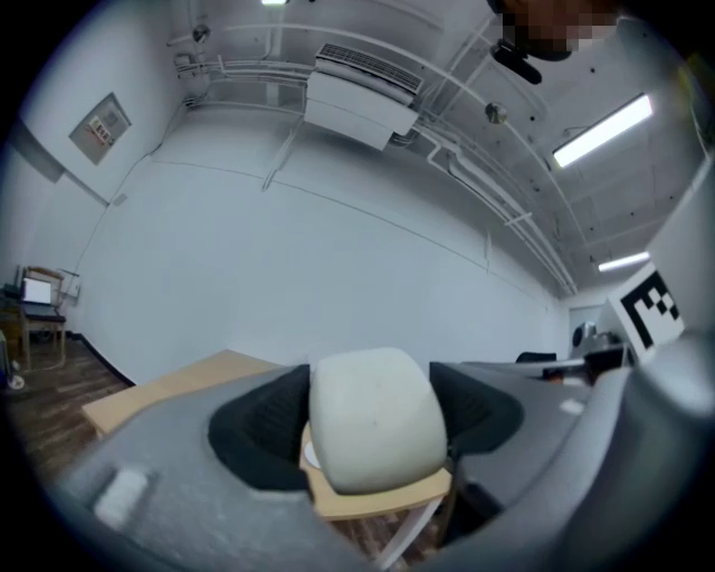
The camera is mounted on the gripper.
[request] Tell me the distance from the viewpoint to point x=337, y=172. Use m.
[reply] 1.363 m
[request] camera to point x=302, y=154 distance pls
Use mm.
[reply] 1285 mm
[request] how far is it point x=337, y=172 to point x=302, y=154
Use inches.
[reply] 15.3 in
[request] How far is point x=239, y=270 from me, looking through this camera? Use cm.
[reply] 98.2 cm
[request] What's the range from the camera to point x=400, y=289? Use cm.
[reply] 134.5 cm
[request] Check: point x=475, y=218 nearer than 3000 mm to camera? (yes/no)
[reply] yes
